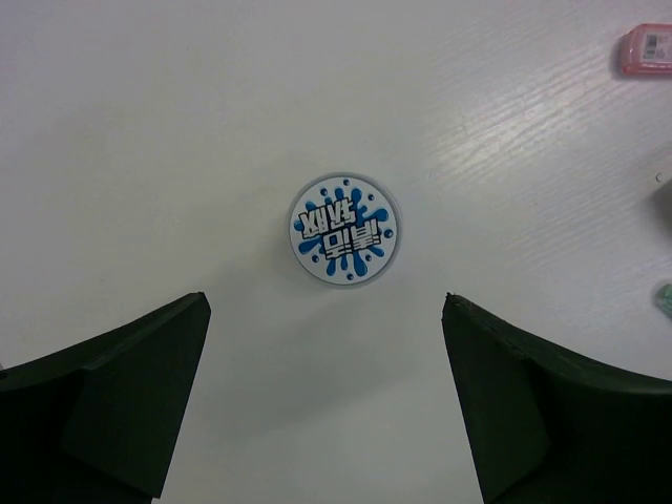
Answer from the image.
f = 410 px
Which one is farther, camera-wise: the point at (x=181, y=148) or the point at (x=655, y=44)? Answer in a sentence.
Seen from the camera, of the point at (x=181, y=148) and the point at (x=655, y=44) the further one is the point at (x=181, y=148).
Nearer to camera: the point at (x=295, y=438), or the point at (x=85, y=390)? Answer in a sentence.
Measured from the camera, the closer of the point at (x=295, y=438) and the point at (x=85, y=390) is the point at (x=85, y=390).
Between the point at (x=201, y=330) and the point at (x=212, y=216), how much farther out is the latter? (Unit: meters) Round it. Answer in a sentence.
The camera's distance to the point at (x=212, y=216) is greater than its distance to the point at (x=201, y=330) by 0.16 metres.
Now find how far the point at (x=212, y=216) is from the point at (x=655, y=44). (Unit: meters) Round it. Answer in a sentence.
The estimated distance from the point at (x=212, y=216) to the point at (x=655, y=44) is 0.30 metres.
Using depth, how far is the point at (x=85, y=390) from the point at (x=395, y=78)? (Unit: meters) Round it. Answer in a sentence.
From the point at (x=85, y=390) to the point at (x=395, y=78) it is 0.26 metres.
